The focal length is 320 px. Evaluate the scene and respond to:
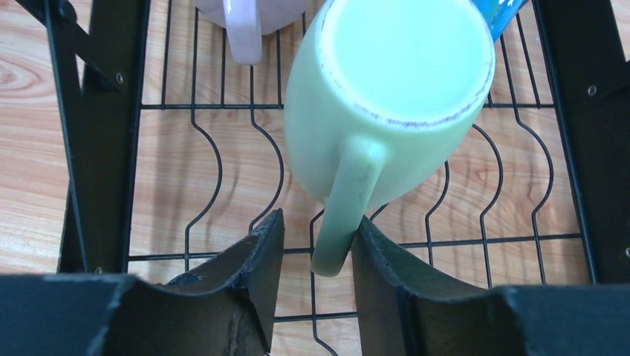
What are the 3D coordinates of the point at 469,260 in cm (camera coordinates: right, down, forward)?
(10.1, 5.4, 21.7)

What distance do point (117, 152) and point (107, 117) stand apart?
0.019m

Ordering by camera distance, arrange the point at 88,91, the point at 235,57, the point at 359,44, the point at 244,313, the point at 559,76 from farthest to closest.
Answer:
the point at 559,76 → the point at 235,57 → the point at 88,91 → the point at 359,44 → the point at 244,313

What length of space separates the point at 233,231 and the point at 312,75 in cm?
13.8

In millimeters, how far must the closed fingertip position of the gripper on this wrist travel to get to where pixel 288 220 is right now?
66

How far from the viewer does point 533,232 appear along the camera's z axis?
0.225 metres

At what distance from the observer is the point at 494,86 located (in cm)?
24.8

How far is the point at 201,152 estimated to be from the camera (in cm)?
21.6

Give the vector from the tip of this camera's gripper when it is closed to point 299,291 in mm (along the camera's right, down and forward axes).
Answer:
(-12, 52, 53)

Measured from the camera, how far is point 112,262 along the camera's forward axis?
0.159 metres

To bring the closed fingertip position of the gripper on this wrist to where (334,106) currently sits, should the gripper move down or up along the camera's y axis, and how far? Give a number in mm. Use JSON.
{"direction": "up", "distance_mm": 40}

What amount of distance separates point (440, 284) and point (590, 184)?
189 mm

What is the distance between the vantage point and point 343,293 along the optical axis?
205 mm

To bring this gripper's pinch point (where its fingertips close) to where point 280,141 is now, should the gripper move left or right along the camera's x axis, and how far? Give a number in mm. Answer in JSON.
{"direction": "left", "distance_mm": 27}

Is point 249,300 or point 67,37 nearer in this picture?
point 249,300

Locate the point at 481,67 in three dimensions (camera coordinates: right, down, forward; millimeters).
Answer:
(50, -35, 99)

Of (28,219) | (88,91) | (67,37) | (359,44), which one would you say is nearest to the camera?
(359,44)

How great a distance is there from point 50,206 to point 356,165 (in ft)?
0.682

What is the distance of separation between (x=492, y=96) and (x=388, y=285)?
0.229 m

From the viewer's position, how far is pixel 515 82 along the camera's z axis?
25.0 cm

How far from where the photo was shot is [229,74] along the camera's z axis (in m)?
0.230

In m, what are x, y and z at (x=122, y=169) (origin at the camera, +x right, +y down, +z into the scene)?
(-0.108, -0.006, 0.173)

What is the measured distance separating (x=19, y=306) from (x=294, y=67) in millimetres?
99

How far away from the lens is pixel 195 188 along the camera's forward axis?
21.0cm

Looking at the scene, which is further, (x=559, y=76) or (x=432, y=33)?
(x=559, y=76)

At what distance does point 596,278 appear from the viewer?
0.194 meters

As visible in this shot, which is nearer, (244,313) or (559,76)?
(244,313)
